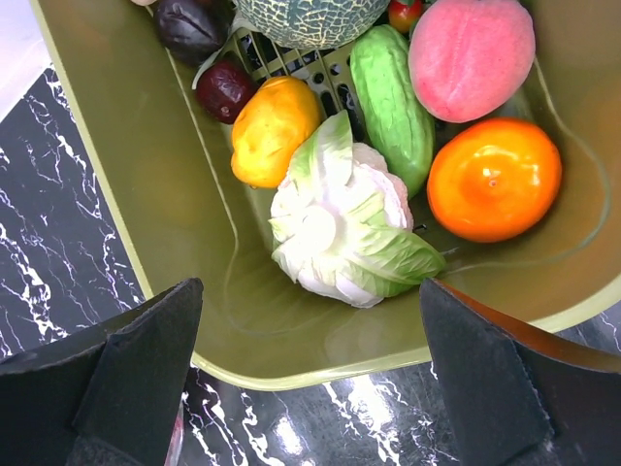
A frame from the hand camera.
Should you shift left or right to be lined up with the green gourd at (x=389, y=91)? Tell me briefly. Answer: From what I can see, right.
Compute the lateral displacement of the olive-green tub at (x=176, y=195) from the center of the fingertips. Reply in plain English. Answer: 10 centimetres left to line up with the olive-green tub at (x=176, y=195).
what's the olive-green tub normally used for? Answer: holding or storing things
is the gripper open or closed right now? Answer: The gripper is open.
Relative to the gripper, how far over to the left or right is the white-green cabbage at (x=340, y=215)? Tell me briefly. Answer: Just about 2 centimetres right.
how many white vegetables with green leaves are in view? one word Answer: One
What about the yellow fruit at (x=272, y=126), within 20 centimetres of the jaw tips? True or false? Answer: true
